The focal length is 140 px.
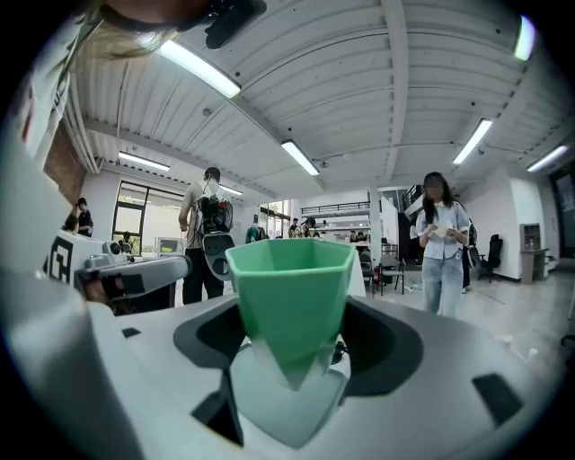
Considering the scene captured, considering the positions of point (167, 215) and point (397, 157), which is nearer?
point (397, 157)

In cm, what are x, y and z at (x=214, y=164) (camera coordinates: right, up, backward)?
(-202.9, 169.2, -311.8)

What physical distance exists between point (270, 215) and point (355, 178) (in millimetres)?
3681

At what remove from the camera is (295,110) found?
1.68m

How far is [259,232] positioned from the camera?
249.80 inches

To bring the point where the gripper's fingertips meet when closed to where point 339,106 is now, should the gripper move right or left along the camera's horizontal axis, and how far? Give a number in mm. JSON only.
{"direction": "right", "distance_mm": 712}

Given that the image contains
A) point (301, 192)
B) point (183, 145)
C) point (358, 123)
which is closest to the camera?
point (358, 123)

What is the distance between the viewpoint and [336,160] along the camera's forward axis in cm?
298.6

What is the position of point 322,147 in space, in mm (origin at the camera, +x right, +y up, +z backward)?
(641, 1687, -2547)

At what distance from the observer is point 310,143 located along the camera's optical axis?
2.43 meters

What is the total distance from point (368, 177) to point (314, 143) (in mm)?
2202

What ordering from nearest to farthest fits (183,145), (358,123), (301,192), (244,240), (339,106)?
(339,106) < (358,123) < (183,145) < (301,192) < (244,240)

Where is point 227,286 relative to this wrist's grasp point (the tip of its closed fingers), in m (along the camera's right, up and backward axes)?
(-1.526, -1.333, -2.868)

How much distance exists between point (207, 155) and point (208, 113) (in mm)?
1341

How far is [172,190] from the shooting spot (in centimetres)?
408.8

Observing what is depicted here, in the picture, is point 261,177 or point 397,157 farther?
point 261,177

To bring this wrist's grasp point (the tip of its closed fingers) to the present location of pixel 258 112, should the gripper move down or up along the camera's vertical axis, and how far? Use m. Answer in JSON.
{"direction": "up", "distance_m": 1.856}

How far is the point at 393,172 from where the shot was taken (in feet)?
10.27

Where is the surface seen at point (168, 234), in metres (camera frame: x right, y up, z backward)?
(-4.540, -0.224, -4.027)

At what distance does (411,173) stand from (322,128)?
9.957ft

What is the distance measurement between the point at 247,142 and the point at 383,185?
12.567ft

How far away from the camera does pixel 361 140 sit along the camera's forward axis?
2.20m

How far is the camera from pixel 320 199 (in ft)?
19.73

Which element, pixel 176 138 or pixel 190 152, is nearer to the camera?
pixel 176 138

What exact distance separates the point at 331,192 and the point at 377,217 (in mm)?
1688

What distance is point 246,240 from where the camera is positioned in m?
6.18

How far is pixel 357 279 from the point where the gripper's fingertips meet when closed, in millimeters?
288
